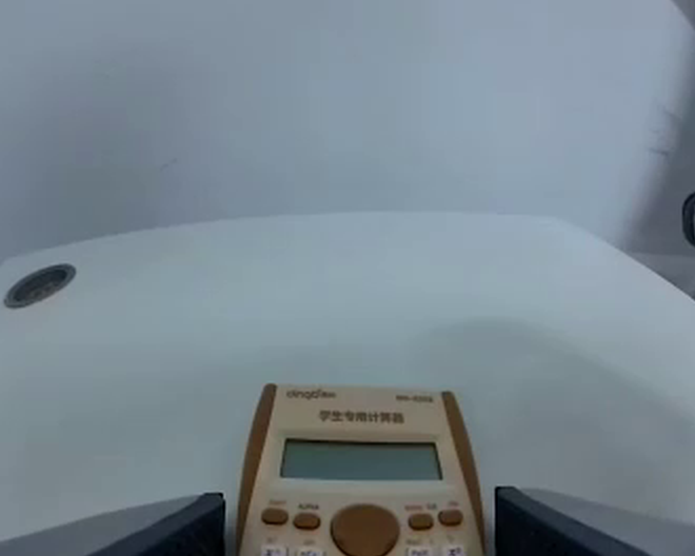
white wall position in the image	x=323, y=49
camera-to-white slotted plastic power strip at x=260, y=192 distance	white slotted plastic power strip not visible
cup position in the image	cup not found
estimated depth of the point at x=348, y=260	30.0cm
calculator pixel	x=363, y=498
